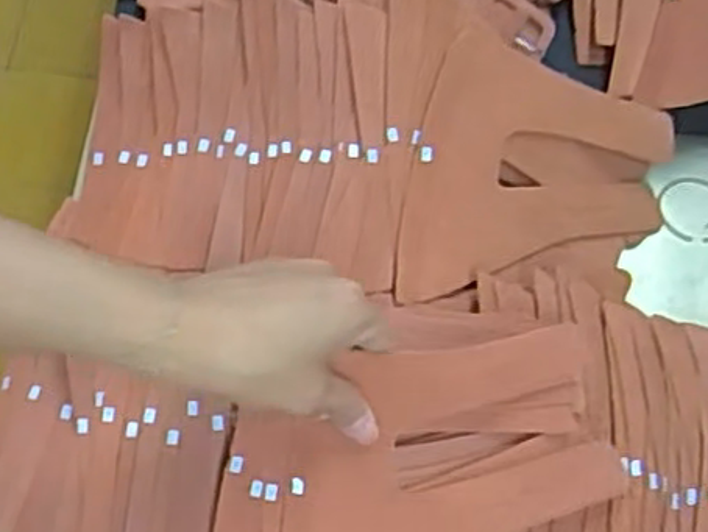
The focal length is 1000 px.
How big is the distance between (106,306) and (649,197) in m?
0.375

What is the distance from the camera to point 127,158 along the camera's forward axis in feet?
2.017

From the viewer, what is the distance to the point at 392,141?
0.566 metres

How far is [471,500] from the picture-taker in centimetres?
48.5

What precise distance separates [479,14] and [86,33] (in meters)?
1.097

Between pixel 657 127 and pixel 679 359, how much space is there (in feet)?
0.494

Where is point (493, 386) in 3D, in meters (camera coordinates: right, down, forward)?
(0.068, 0.058, 0.487)

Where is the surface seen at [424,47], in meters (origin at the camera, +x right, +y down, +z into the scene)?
(0.040, -0.123, 0.566)

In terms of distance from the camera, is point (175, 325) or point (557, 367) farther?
point (557, 367)

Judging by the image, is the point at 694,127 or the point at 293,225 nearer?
the point at 293,225

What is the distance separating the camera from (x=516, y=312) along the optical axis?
1.754ft

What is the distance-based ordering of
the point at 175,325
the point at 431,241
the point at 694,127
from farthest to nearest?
the point at 694,127, the point at 431,241, the point at 175,325

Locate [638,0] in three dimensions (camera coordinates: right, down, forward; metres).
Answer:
(0.175, -0.163, 0.622)

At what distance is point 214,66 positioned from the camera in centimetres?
60.2

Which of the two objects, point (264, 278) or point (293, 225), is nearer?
point (264, 278)

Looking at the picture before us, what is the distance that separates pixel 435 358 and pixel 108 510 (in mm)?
201

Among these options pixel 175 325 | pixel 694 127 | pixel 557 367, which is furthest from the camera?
pixel 694 127

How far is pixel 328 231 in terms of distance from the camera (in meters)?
0.551

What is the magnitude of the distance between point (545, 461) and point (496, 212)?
5.90 inches

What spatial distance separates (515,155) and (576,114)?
4.4 cm

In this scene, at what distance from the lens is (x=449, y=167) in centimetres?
56.3

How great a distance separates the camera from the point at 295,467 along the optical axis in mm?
487

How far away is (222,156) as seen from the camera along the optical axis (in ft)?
1.971
